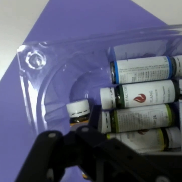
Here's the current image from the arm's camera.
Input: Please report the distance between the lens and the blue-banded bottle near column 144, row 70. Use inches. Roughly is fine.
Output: 7 inches.
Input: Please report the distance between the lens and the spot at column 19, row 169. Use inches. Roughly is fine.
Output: 9 inches.
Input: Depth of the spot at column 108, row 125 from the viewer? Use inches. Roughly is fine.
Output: 7 inches.
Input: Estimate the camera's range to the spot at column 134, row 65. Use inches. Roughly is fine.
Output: 7 inches.
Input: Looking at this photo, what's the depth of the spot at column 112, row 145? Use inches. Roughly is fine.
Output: 4 inches.
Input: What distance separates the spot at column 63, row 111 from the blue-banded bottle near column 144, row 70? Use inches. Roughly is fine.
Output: 4 inches.
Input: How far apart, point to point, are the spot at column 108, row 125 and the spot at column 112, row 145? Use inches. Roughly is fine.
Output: 4 inches.
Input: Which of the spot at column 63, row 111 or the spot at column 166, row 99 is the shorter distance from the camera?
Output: The spot at column 166, row 99.
